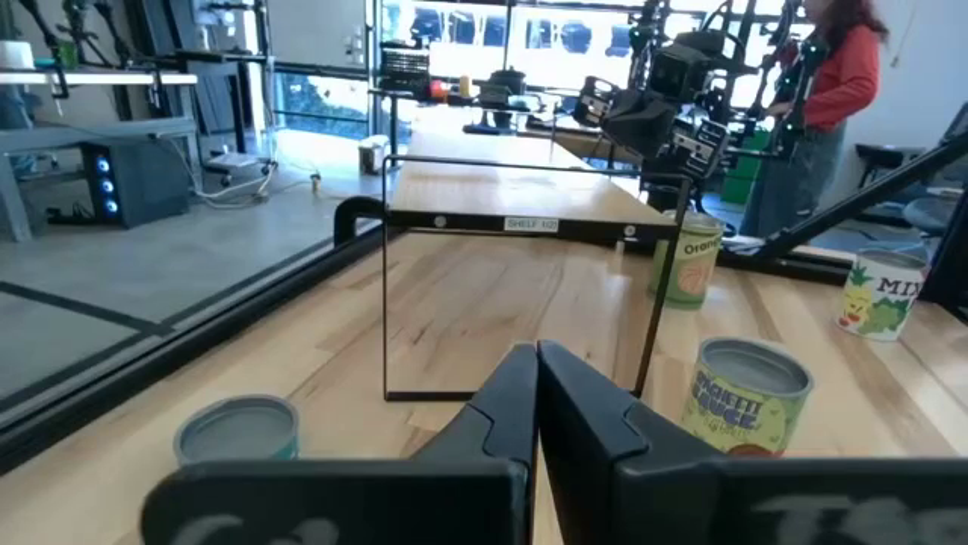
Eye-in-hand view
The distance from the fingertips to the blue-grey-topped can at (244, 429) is 9.8 in.
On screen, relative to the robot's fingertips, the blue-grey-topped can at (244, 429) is lower.
